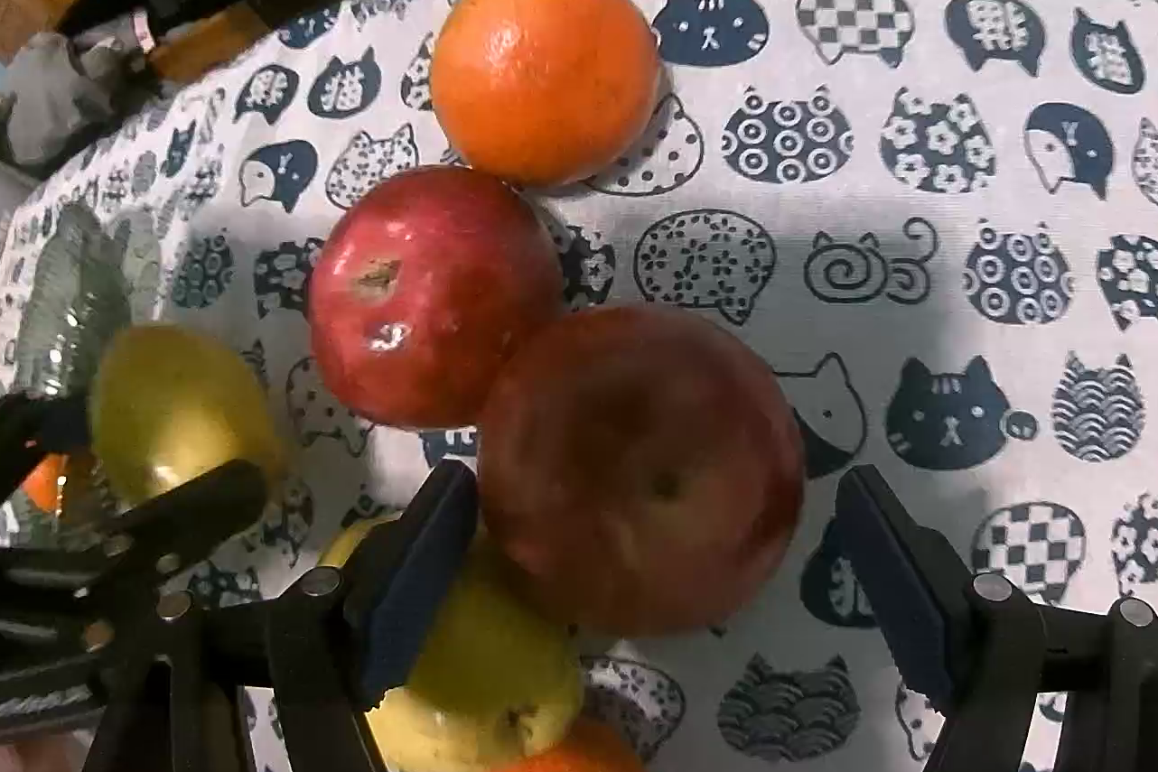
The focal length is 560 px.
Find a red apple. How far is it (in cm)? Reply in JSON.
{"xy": [640, 451], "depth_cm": 9.7}
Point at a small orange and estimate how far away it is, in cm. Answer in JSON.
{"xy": [545, 63], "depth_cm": 12.6}
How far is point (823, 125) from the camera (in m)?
0.165
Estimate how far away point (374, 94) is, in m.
0.193
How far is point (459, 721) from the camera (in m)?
0.088
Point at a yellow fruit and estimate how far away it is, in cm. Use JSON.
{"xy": [179, 405], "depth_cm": 10.8}
